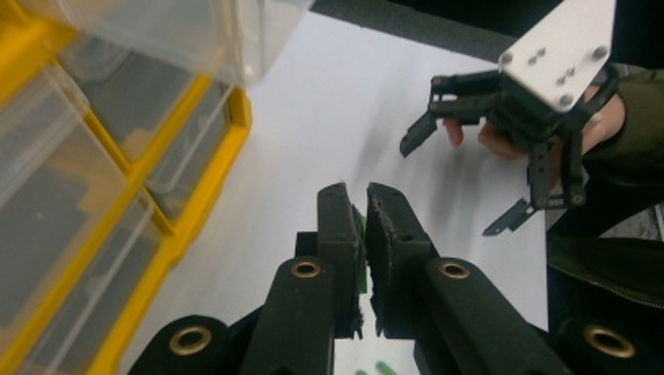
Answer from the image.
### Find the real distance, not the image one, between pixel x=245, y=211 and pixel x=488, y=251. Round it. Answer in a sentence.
In the real scene, pixel x=245, y=211 and pixel x=488, y=251 are separated by 24 cm, point to point.

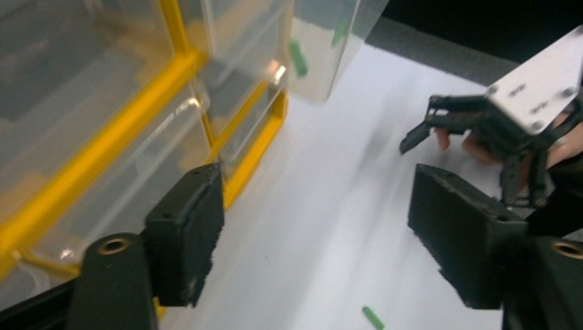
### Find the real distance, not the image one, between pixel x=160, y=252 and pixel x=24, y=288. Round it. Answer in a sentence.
In the real scene, pixel x=160, y=252 and pixel x=24, y=288 are separated by 11 cm, point to point.

